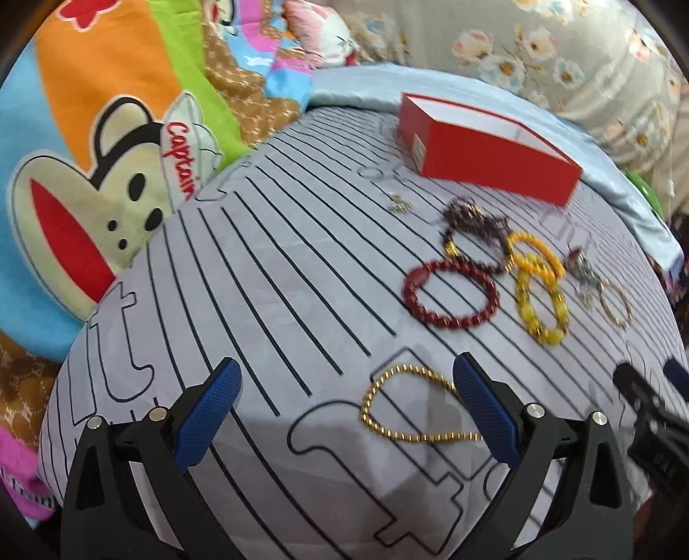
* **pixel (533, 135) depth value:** 31 cm
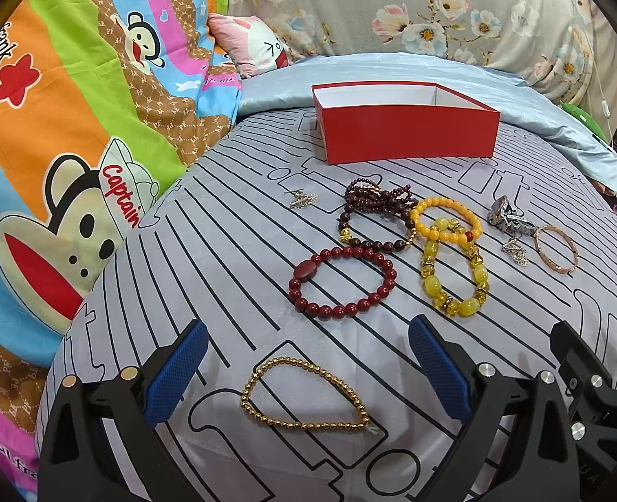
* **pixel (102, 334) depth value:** 14 cm
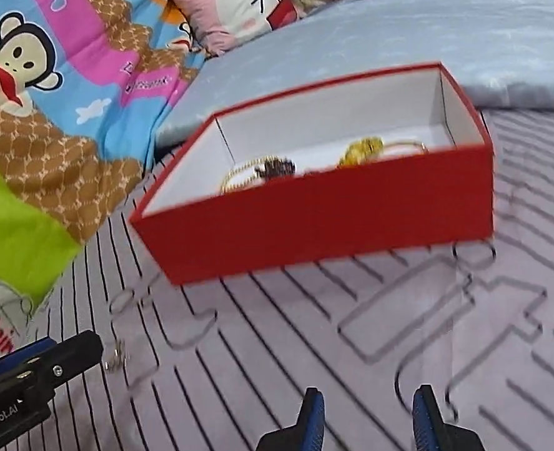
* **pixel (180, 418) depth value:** 19 cm
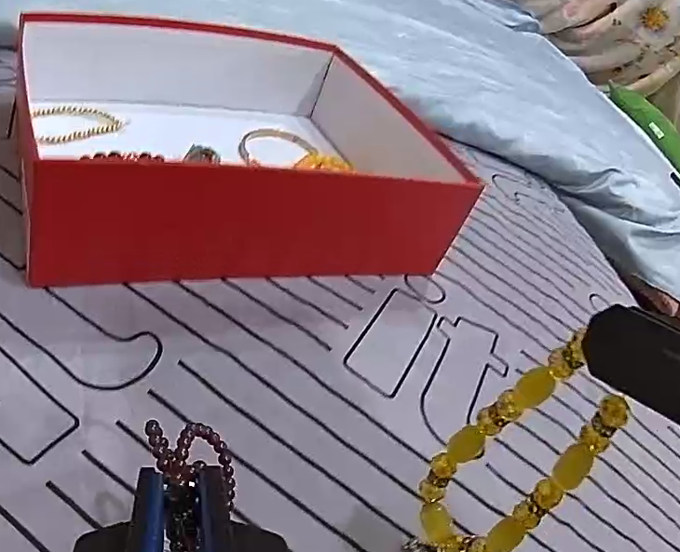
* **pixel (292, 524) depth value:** 19 cm
